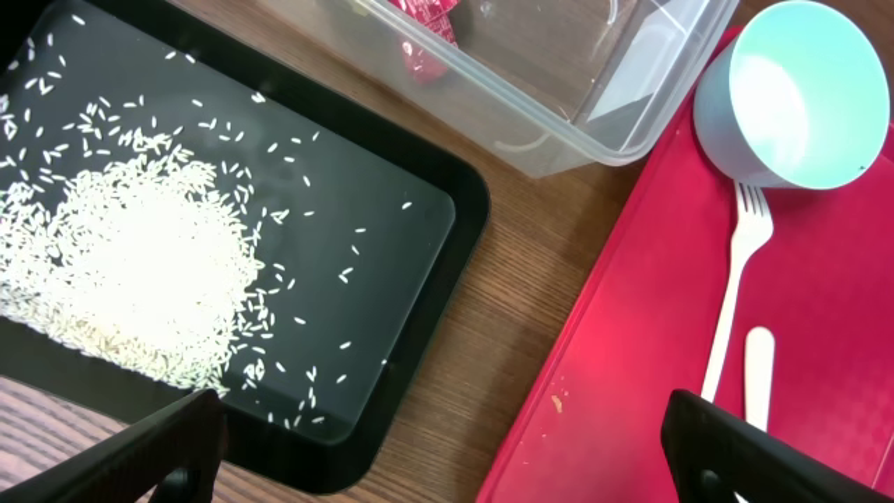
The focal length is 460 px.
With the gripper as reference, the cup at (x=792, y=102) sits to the right.
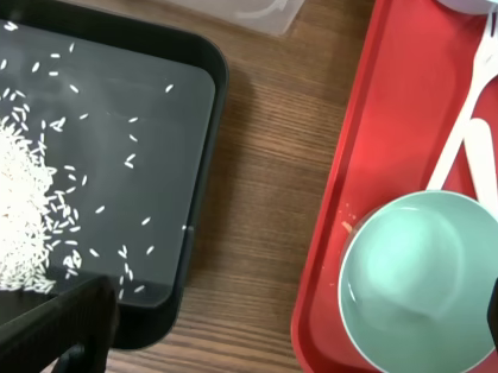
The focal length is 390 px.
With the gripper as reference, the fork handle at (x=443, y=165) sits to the right.
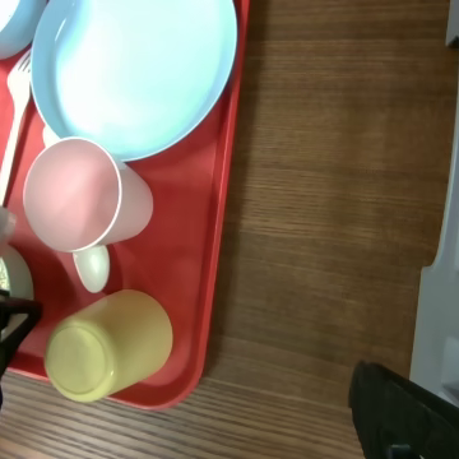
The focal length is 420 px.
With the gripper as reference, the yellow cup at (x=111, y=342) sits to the left.
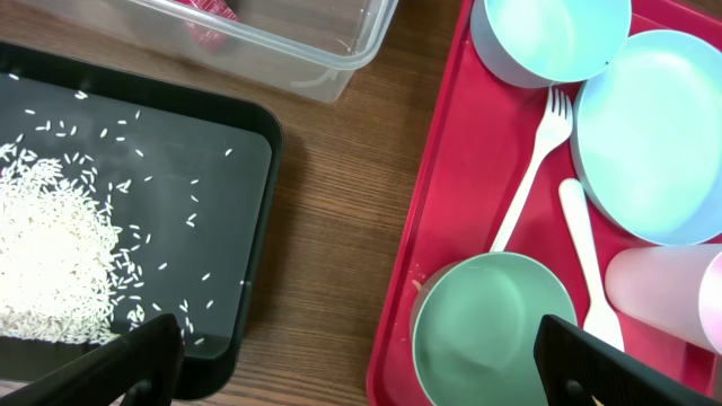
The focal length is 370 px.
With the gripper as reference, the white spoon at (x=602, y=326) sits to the right.
